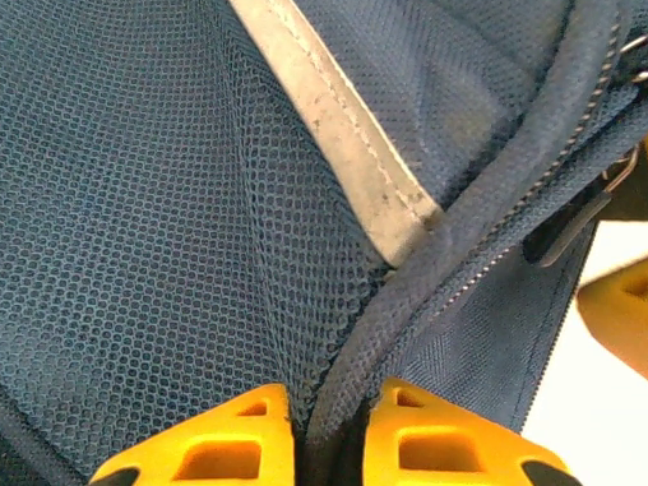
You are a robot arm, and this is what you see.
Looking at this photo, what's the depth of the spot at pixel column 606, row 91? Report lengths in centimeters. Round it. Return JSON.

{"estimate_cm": 8}

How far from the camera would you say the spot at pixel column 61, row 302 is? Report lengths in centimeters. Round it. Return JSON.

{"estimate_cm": 12}

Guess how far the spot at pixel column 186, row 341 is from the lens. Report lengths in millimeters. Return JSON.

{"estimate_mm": 120}

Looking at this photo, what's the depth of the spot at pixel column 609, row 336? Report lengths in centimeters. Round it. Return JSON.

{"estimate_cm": 10}

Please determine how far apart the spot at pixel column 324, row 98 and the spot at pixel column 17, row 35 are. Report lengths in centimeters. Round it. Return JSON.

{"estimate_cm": 11}

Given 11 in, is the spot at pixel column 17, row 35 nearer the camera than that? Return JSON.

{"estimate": true}

